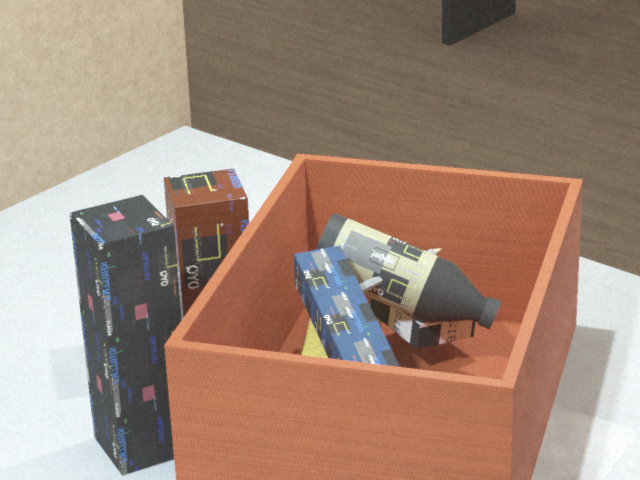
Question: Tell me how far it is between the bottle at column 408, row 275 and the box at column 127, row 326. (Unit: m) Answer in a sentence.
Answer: That's roughly 0.29 m.

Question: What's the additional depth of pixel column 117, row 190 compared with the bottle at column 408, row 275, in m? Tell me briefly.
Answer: Close to 0.47 m.

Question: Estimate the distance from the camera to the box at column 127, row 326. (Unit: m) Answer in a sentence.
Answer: It's 1.51 m away.

